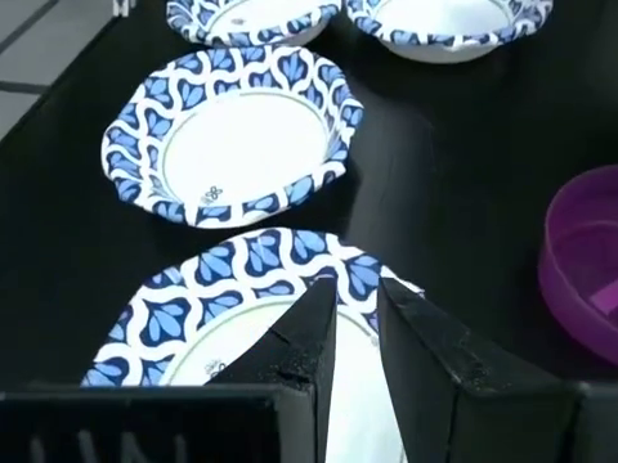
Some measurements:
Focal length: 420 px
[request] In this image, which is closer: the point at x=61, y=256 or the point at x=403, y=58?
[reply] point at x=61, y=256
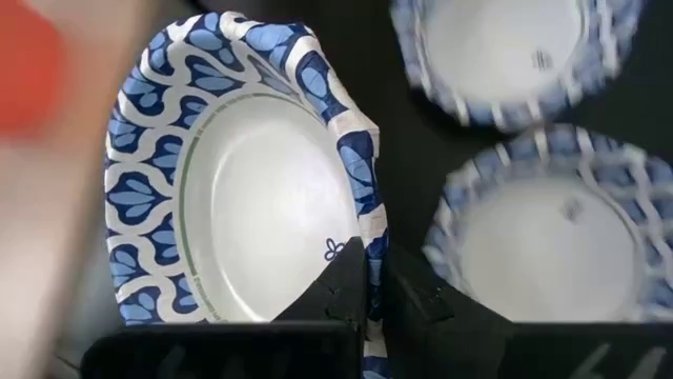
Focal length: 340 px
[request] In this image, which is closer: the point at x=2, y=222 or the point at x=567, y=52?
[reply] point at x=2, y=222
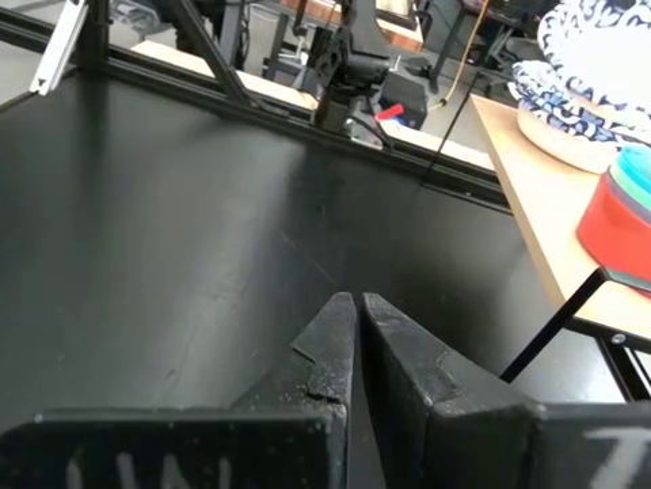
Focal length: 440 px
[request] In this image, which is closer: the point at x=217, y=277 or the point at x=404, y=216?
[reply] point at x=217, y=277
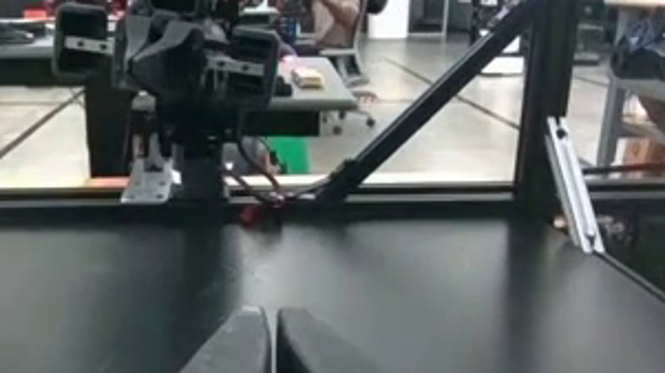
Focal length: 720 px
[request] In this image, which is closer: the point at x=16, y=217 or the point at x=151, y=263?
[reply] point at x=151, y=263
